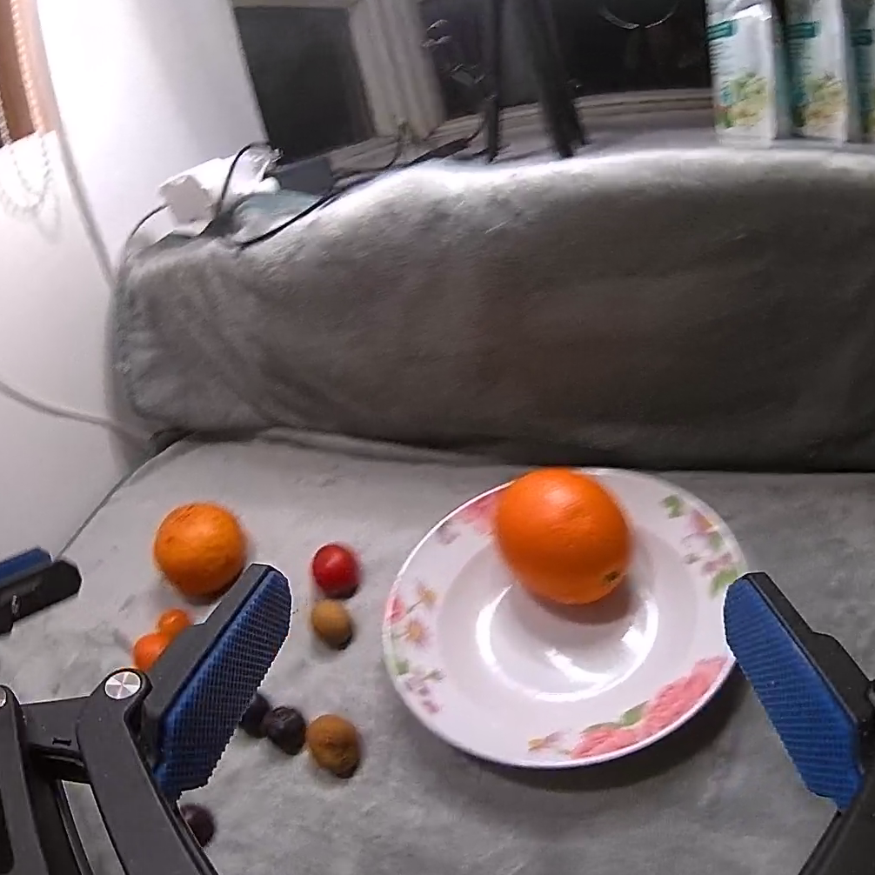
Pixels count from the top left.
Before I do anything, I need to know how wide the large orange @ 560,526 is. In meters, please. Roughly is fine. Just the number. 0.06
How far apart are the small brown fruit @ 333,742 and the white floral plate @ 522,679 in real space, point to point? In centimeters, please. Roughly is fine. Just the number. 10
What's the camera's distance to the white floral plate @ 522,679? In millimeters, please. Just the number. 241
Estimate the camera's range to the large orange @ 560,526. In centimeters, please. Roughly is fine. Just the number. 25
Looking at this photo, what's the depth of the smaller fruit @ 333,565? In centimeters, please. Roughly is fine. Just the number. 31
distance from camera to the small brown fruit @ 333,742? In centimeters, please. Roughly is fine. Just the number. 21
